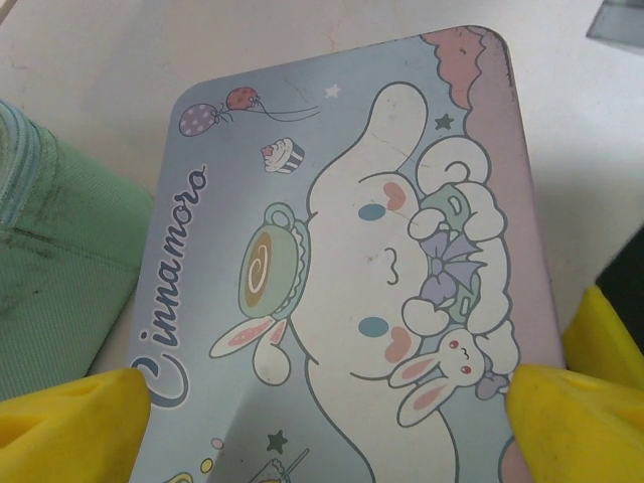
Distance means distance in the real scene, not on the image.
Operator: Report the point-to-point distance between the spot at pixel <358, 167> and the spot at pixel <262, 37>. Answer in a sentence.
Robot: Between the spot at pixel <358, 167> and the spot at pixel <262, 37>, the distance is 19.2 cm.
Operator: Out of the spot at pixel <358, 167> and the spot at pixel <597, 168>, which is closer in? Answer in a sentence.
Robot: Of the spot at pixel <358, 167> and the spot at pixel <597, 168>, the one in front from the camera's view is the spot at pixel <358, 167>.
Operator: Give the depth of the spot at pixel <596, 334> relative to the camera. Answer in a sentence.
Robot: The spot at pixel <596, 334> appears at a camera distance of 11.2 cm.
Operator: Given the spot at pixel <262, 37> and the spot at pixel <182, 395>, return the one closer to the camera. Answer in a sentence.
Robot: The nearer to the camera, of the spot at pixel <262, 37> and the spot at pixel <182, 395>, is the spot at pixel <182, 395>.
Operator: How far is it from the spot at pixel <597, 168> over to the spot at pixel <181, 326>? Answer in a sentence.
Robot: The actual distance between the spot at pixel <597, 168> and the spot at pixel <181, 326> is close to 18.5 cm.
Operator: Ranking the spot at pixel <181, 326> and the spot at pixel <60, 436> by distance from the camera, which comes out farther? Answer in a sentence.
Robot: From the camera's viewpoint, the farther of the spot at pixel <181, 326> and the spot at pixel <60, 436> is the spot at pixel <181, 326>.
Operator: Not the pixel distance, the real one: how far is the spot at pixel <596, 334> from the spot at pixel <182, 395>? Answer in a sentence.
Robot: The straight-line distance between the spot at pixel <596, 334> and the spot at pixel <182, 395> is 12.2 cm.
